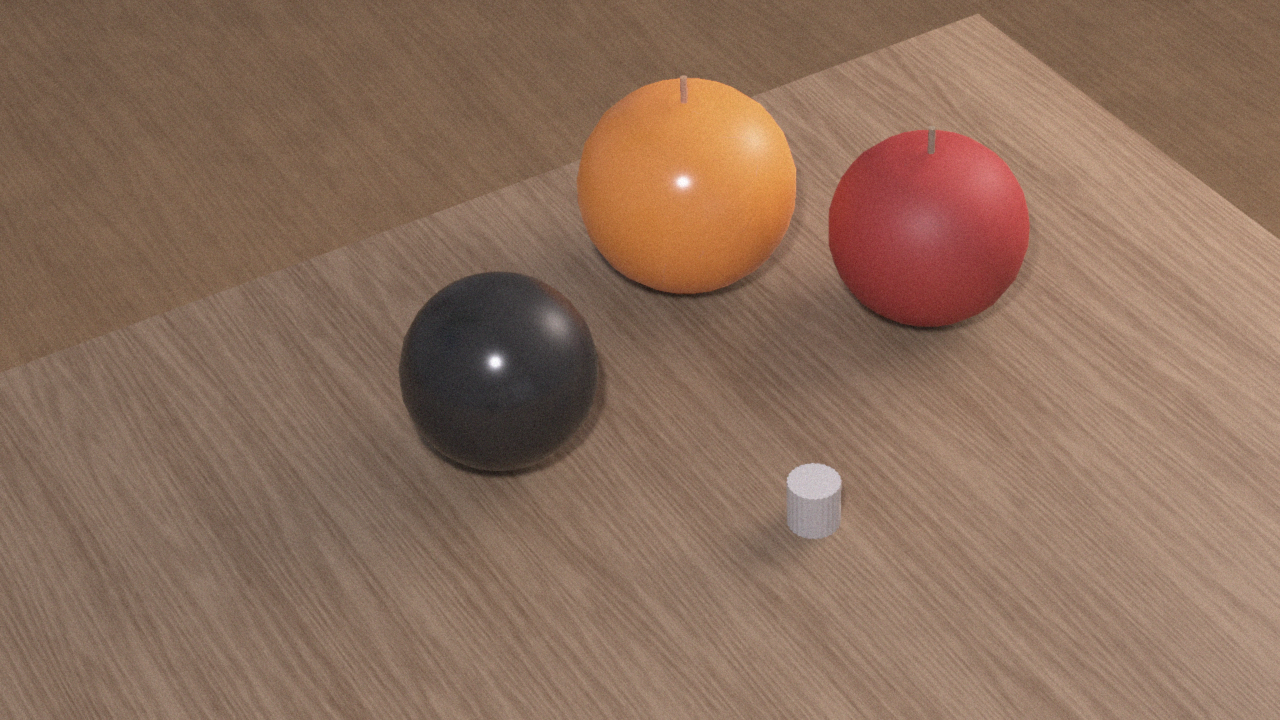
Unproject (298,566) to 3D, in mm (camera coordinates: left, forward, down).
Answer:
(111, 910, 67)

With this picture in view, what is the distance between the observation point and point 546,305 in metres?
0.913

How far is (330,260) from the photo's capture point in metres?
1.039

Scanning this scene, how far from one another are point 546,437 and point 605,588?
54 millimetres

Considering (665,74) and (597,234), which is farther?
(665,74)

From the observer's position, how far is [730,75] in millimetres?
2349

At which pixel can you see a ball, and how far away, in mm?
(498, 371), 899 mm

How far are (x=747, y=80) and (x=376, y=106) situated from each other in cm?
31.1

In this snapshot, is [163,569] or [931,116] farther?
[931,116]

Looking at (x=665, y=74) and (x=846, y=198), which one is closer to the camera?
(x=846, y=198)

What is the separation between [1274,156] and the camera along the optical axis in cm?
223.1

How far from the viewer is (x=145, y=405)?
3.205 ft

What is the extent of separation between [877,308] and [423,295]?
0.168m

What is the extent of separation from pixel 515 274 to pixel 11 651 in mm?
203

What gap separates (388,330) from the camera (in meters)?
1.005

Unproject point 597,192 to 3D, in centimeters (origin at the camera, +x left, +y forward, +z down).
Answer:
(1.5, 98.2, -5.9)

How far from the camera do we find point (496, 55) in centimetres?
238.5

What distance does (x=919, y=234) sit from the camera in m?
0.952
